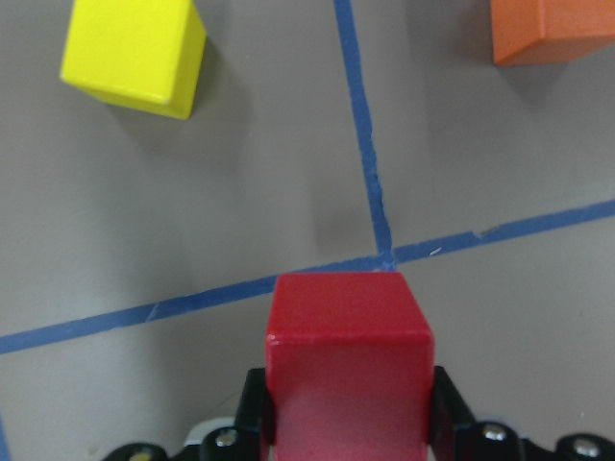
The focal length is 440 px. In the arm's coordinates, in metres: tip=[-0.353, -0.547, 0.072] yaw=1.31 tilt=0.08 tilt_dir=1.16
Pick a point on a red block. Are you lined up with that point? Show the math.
Red block: pixel (351, 338)
Where the gripper would land: (344, 391)
Offset right in the picture ≈ -0.002 m
Offset up in the picture ≈ 0.030 m
Picture right, in the arm's axes = (cos(yaw), sin(yaw)) = (cos(1.31), sin(1.31)) = (0.258, 0.966)
Picture up, in the arm's axes = (-sin(yaw), cos(yaw)) = (-0.966, 0.258)
Move = offset right * picture right + offset up * picture up = -0.002 * (0.258, 0.966) + 0.030 * (-0.966, 0.258) = (-0.029, 0.006) m
Target = tip + move = (-0.353, -0.547) + (-0.029, 0.006) = (-0.382, -0.541) m
Length of the move = sqrt((-0.029)^2 + 0.006^2) = 0.030 m
Lined up (within 0.02 m)? 0.030 >= 0.02, so no
